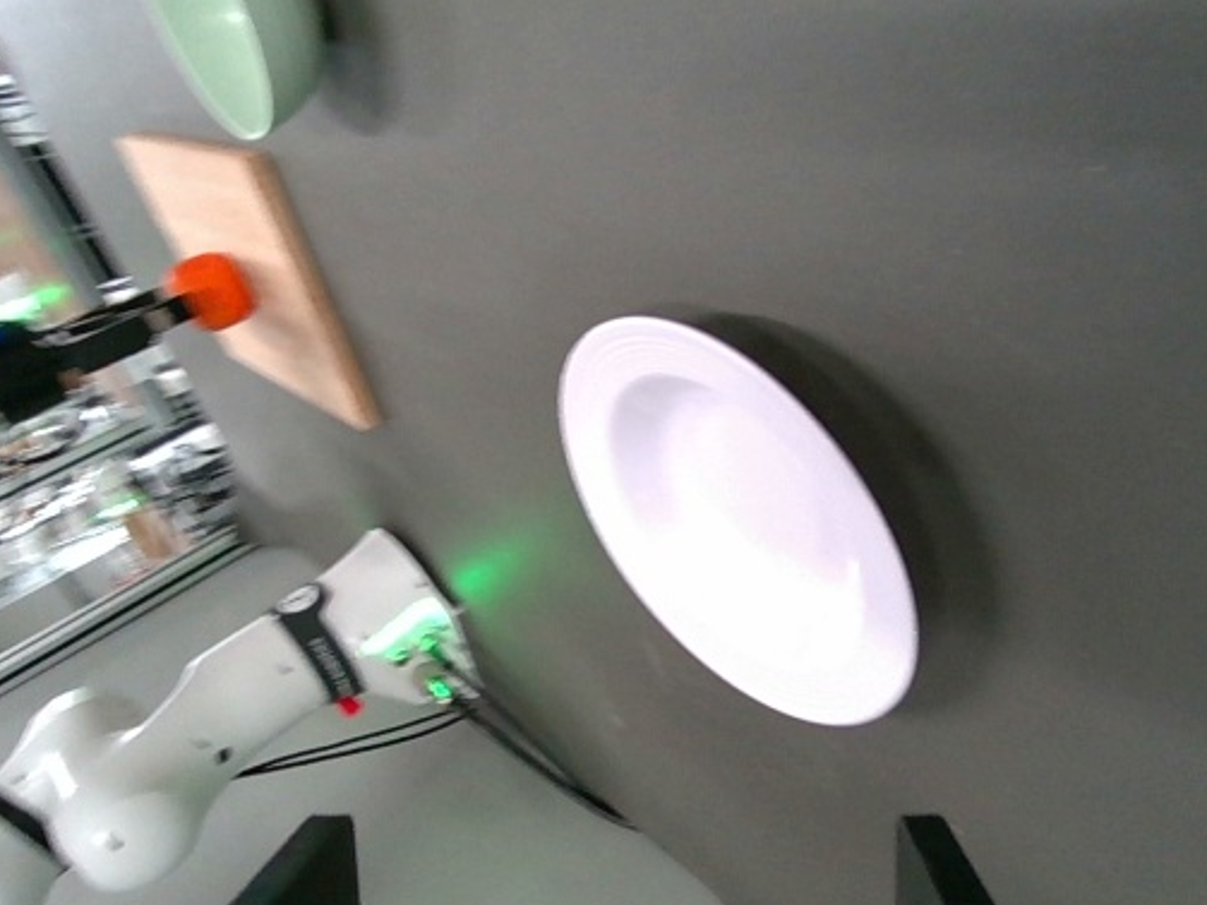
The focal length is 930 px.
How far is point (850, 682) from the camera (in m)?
0.42
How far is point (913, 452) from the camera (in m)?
0.36
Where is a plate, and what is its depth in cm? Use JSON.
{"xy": [740, 522], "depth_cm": 46.5}
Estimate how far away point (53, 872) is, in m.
0.84
